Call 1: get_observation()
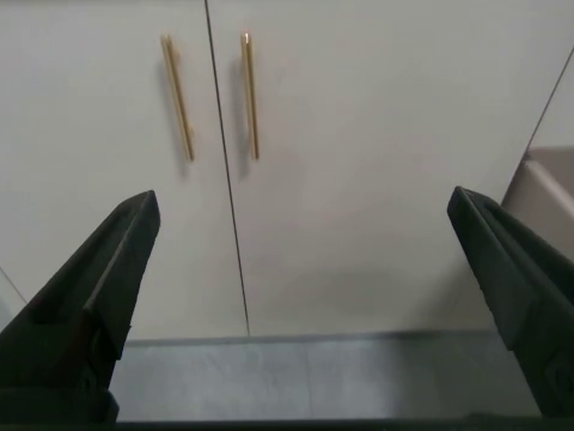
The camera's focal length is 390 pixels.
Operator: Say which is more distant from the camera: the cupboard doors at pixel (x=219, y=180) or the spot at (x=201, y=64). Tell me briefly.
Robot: The cupboard doors at pixel (x=219, y=180) is the more distant one.
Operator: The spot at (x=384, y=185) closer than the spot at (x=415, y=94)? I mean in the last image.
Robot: No.
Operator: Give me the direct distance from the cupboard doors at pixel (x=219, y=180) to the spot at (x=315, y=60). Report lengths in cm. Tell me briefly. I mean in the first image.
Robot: Looks like 18.9 cm.
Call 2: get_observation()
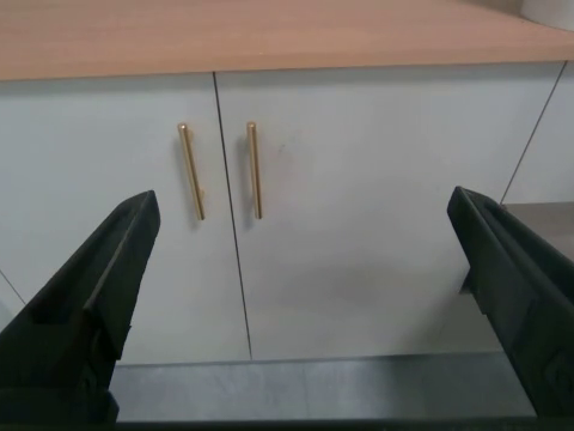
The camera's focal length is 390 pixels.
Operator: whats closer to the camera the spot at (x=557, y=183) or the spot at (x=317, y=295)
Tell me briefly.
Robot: The spot at (x=557, y=183) is nearer.
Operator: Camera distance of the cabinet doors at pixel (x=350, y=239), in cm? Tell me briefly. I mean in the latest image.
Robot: That's 58.6 cm.
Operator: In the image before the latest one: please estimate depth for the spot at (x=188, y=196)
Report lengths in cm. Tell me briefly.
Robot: I'd estimate 51.3 cm.
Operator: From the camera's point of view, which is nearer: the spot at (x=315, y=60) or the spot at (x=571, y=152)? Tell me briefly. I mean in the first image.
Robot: Closer: the spot at (x=315, y=60)
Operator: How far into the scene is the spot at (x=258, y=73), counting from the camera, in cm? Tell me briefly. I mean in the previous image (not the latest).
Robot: 40.8 cm from the camera.
